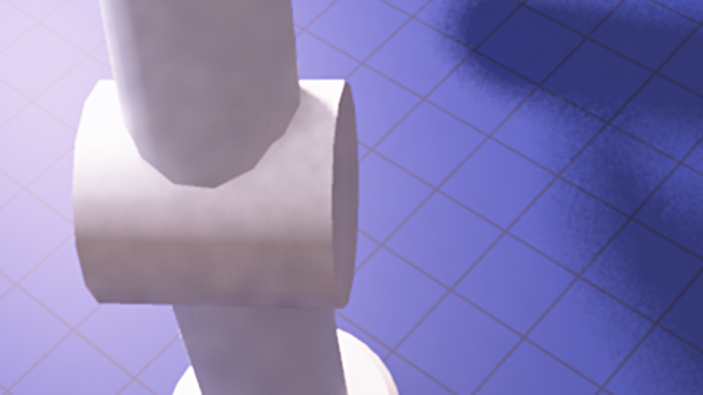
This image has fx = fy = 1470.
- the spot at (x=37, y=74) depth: 0.774 m
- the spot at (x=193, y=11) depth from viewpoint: 0.405 m
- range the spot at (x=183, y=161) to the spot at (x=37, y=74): 0.359 m
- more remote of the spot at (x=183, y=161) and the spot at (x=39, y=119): The spot at (x=39, y=119)
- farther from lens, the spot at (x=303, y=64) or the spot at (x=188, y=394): The spot at (x=303, y=64)
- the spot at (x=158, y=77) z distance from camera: 0.420 m
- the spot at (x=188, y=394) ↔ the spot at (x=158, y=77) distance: 0.220 m
